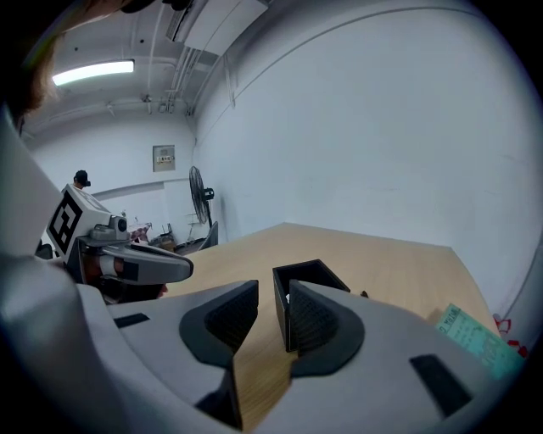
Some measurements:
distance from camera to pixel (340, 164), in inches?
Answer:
23.1 inches
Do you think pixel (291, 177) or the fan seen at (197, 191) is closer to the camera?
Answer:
pixel (291, 177)
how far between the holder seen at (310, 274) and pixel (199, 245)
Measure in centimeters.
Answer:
271.9 centimeters
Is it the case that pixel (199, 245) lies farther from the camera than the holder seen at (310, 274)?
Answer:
yes
